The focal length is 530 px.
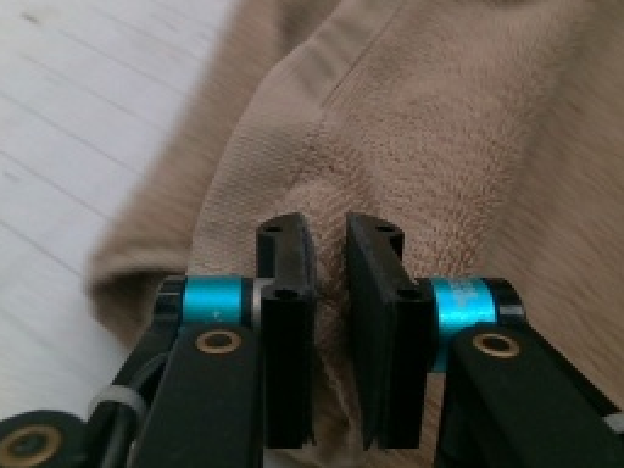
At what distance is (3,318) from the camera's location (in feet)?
0.445

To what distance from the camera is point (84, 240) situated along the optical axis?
0.152m

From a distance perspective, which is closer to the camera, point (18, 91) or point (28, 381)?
point (28, 381)

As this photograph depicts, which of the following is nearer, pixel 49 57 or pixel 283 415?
pixel 283 415

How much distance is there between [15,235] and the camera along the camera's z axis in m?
0.151

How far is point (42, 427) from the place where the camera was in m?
0.054

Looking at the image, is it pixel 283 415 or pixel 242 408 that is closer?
pixel 242 408

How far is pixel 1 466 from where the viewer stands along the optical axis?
49mm

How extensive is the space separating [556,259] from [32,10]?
8.79 inches

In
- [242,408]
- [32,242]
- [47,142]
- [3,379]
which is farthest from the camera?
[47,142]

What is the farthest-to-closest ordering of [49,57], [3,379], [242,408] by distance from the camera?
[49,57] → [3,379] → [242,408]

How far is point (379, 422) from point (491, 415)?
25 mm

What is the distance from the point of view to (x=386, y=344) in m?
0.078

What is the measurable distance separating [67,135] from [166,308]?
0.122 m

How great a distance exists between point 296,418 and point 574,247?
0.402 ft

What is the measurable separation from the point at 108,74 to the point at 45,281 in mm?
92

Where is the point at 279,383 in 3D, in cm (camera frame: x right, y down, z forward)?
(-0.5, 2.3, 7.9)

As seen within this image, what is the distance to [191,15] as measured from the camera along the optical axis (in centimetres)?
22.4

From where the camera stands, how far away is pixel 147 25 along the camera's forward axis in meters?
0.217

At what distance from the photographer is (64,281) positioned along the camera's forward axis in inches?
5.66

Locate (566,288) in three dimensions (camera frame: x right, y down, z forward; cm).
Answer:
(7.2, 1.6, 15.5)

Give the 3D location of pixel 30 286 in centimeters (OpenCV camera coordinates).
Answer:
(-7.9, 1.5, 14.2)
